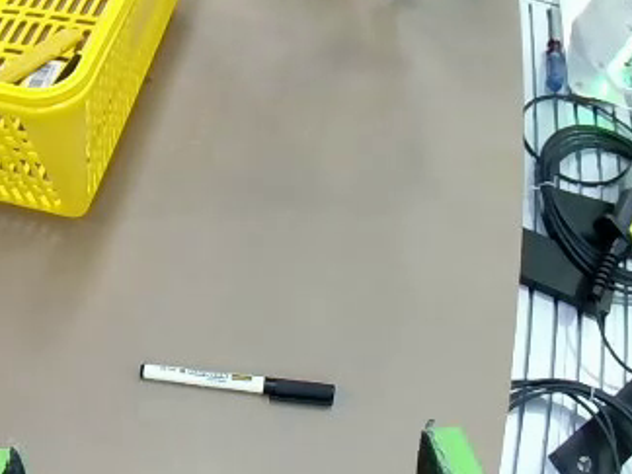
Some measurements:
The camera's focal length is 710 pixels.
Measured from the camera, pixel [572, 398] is 66.3 cm away.
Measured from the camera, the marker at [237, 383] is 48.6 cm away.
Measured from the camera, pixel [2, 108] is 36.7 cm away.
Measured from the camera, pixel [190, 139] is 59.3 cm away.
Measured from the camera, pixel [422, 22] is 71.0 cm away.
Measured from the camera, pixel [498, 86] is 67.6 cm away.
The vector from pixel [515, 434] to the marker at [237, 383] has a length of 31.2 cm.
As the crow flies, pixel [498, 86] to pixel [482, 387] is 30.8 cm.
